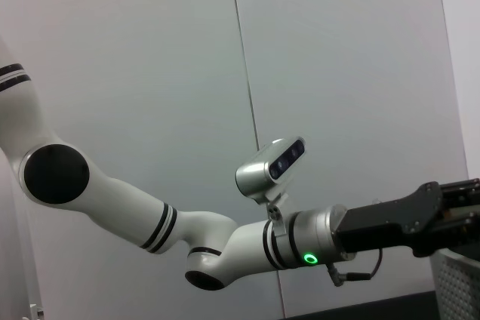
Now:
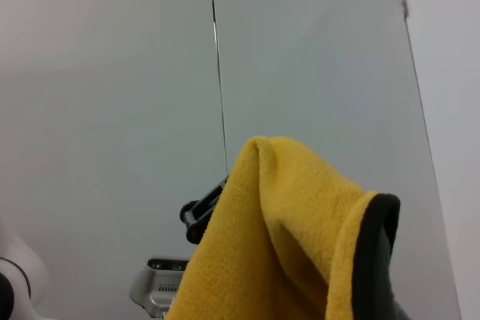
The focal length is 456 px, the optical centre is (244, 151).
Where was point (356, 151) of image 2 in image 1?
[368, 22]
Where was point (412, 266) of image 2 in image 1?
[419, 129]
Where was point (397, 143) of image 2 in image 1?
[409, 11]
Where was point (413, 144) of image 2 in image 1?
[425, 10]
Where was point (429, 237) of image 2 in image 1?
[436, 101]
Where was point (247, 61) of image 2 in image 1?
out of view
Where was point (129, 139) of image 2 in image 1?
[144, 26]
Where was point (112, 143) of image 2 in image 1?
[128, 31]
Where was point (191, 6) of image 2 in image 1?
out of view
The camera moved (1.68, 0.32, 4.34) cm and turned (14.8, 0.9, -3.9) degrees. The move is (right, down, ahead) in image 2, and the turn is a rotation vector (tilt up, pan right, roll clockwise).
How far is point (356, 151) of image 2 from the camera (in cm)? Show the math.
Same point in image 1: (368, 22)
Lens distortion: small
With the camera's turn undone = (368, 22) rotated by (-14.8, -0.9, 3.9) degrees = (360, 151)
Disparity in x = 360 - 356 = 4 px, too small to triangulate
Estimated depth ~ 82.4 cm
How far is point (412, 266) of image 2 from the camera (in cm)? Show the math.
Same point in image 1: (419, 129)
Lens distortion: small
With the camera's turn undone = (419, 129) rotated by (-14.8, -0.9, 3.9) degrees = (412, 260)
Disparity in y = 260 - 266 = -6 px, too small to triangulate
Estimated depth ~ 78.1 cm
